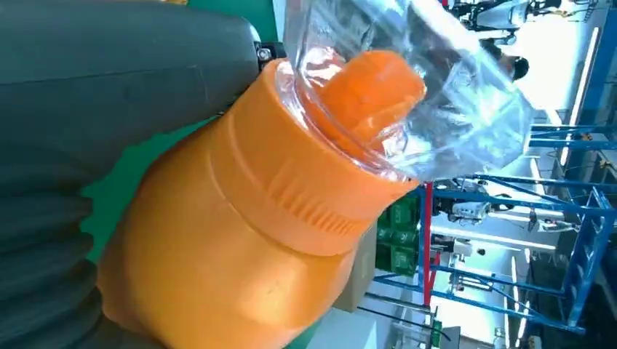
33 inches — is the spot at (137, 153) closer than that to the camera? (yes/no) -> yes
